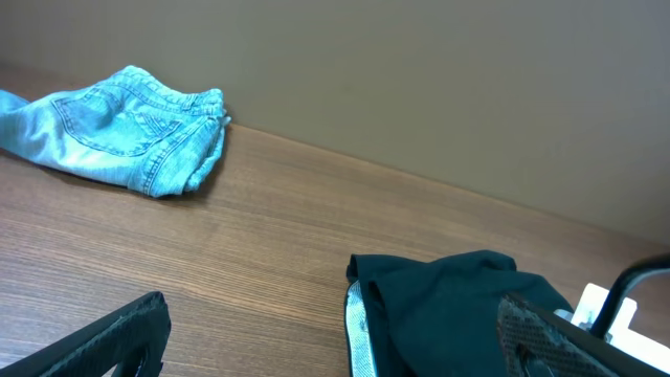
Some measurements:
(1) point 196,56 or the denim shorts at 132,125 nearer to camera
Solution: denim shorts at 132,125
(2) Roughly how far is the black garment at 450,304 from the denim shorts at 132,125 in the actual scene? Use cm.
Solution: 44.2
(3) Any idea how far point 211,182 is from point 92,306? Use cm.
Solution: 20.3
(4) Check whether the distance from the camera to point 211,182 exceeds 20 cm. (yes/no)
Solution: yes
